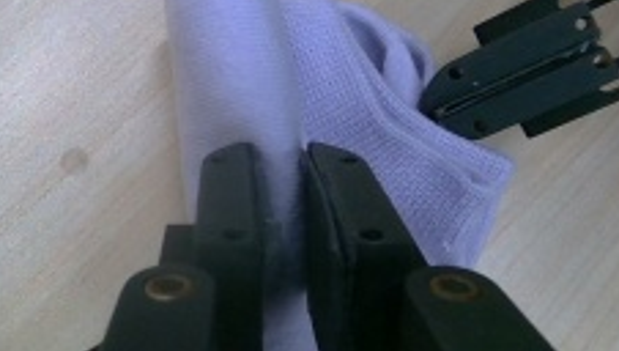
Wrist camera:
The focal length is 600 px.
[request] Checking: how far is pixel [529, 61] from the purple sock at [286, 86]?
[reply] about 66 mm
[request] what is the distance from camera to pixel [491, 56] minus the distance to the purple sock at [286, 86]
[reply] about 42 mm
[request] Can you tell how far pixel [540, 313] is from the camera?
[reply] about 179 mm
[request] Find the difference in distance from the camera, pixel [80, 47] versus pixel [209, 119].
[reply] about 39 mm
